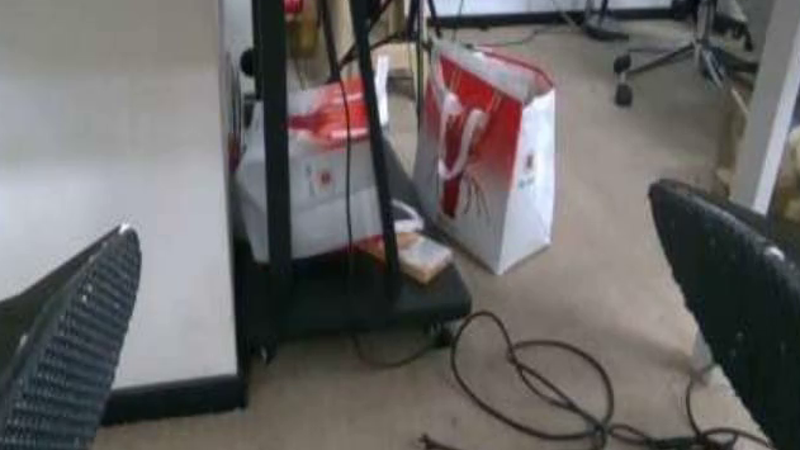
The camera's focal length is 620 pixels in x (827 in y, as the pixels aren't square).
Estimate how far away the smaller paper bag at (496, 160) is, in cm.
136.8
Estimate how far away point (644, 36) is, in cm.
293.2
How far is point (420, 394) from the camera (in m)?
1.017
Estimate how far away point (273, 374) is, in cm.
105.5
